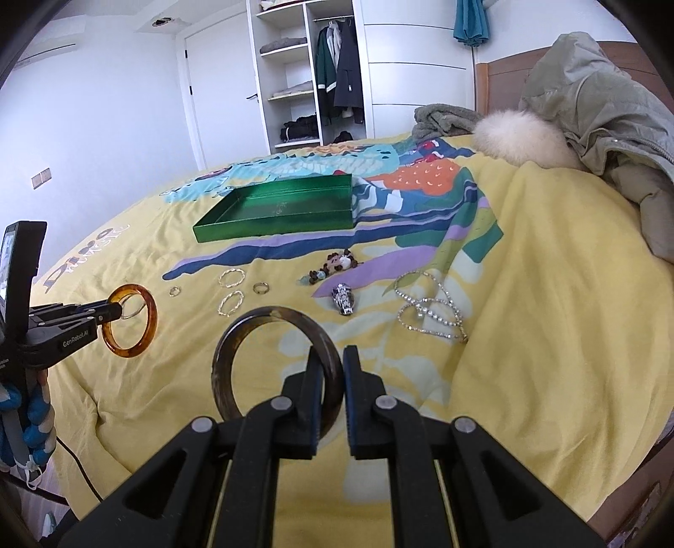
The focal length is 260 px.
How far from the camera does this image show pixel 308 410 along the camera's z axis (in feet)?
0.25

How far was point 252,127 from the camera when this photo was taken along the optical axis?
80.26 inches

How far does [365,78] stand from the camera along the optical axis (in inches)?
48.43

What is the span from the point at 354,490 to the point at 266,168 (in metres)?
0.95

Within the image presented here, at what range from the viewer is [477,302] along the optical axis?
21.8 cm

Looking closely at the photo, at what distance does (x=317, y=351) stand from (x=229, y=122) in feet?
8.81

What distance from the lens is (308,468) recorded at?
14.7cm

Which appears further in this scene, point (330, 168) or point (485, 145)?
point (330, 168)

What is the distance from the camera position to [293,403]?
75 millimetres

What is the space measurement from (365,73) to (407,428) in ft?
5.84

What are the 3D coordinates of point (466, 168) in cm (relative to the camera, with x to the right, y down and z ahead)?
(23.5, -20.3, 38.1)

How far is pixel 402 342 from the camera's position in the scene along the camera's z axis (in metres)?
0.22

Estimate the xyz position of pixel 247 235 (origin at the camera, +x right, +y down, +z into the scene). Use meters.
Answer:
(-0.150, -0.085, 0.432)

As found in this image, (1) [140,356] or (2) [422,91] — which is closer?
(1) [140,356]

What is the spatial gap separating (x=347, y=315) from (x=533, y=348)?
0.18 m

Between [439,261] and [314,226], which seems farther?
[314,226]

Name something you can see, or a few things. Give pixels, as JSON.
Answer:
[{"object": "dark bangle", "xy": [274, 358]}]

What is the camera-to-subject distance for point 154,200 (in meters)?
0.84
